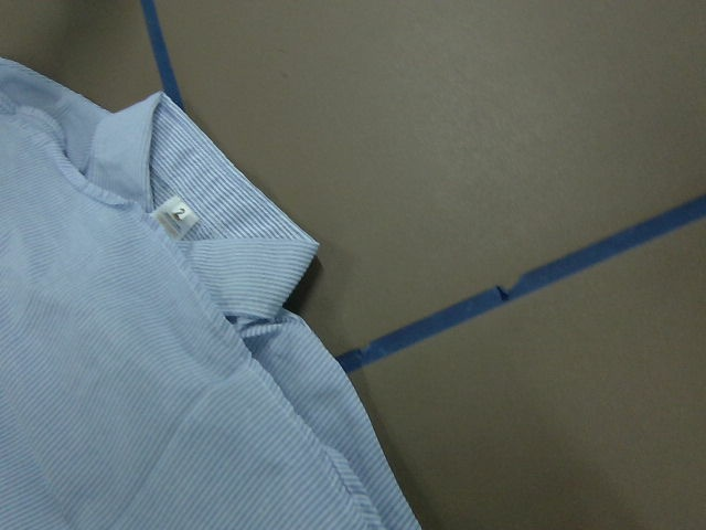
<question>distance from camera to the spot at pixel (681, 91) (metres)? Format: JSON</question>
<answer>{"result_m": 0.256}</answer>
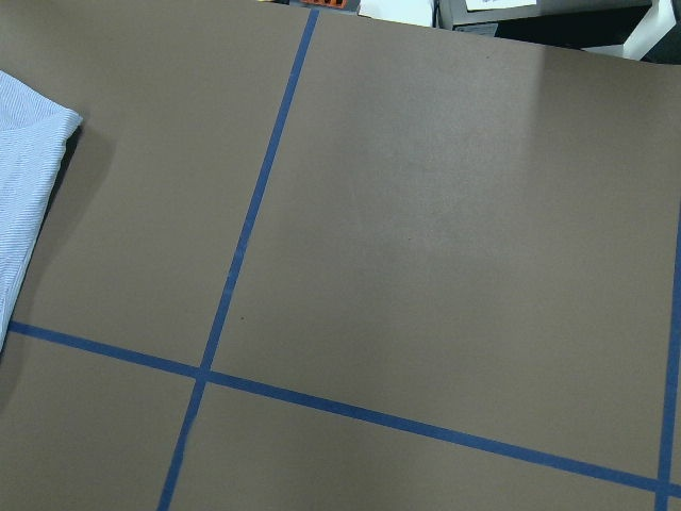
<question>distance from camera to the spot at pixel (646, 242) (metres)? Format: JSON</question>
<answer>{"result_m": 0.452}</answer>
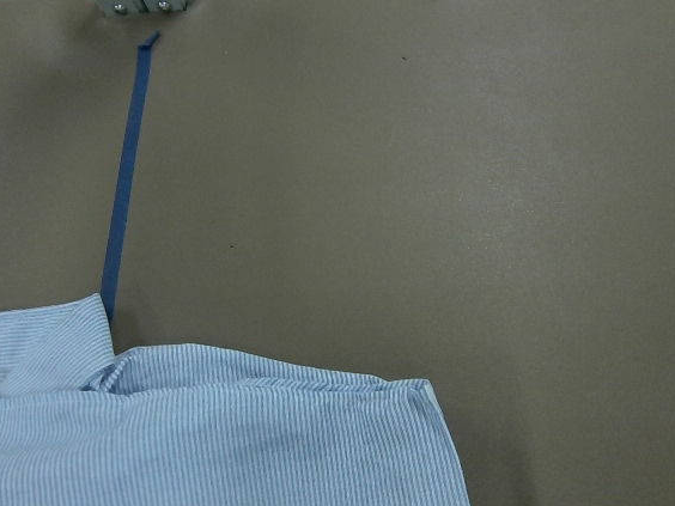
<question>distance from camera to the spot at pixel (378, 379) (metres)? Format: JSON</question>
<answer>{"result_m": 0.297}</answer>
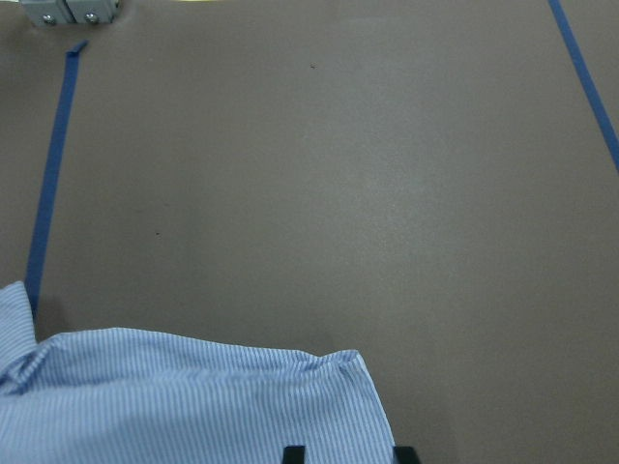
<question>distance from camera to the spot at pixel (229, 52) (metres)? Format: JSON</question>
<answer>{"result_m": 0.354}</answer>
